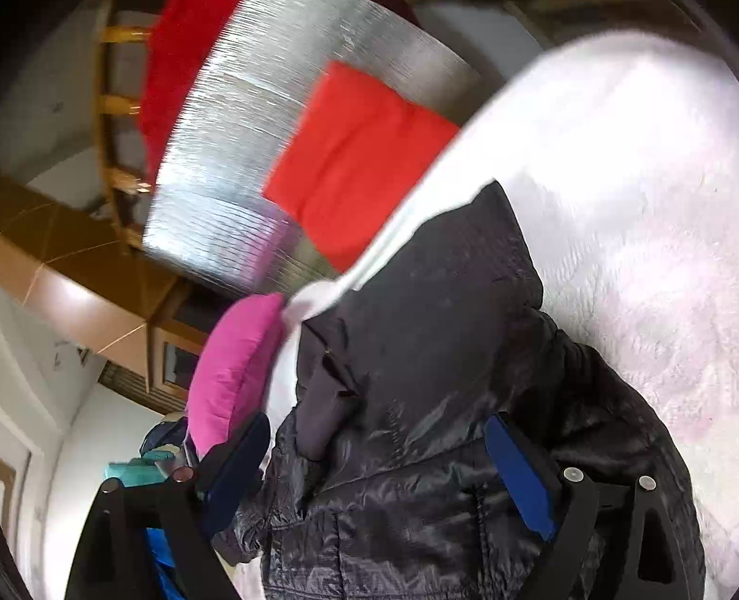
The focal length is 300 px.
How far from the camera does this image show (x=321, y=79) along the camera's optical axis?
0.531 metres

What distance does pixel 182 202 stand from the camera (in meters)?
0.699

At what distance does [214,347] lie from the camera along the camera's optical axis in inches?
18.17

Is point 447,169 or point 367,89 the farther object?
point 367,89

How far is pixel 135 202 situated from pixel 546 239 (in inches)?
46.19

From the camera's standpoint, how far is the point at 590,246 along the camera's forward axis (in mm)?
141

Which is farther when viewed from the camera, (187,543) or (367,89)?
(367,89)

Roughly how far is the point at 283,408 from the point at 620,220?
490 millimetres

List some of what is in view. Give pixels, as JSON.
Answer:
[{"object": "jacket", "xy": [418, 376]}]

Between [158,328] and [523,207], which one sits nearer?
[523,207]

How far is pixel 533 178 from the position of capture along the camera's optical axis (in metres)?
0.208

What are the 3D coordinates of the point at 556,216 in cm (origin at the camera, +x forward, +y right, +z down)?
(17.4, 13.1, -6.2)

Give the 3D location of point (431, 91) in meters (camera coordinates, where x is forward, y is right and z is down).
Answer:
(0.563, 0.142, -0.501)

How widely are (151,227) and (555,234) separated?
993mm

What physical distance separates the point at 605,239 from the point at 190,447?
35.68 inches

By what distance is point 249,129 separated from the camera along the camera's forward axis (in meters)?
0.605

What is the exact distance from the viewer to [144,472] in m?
0.576

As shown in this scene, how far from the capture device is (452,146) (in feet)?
1.238
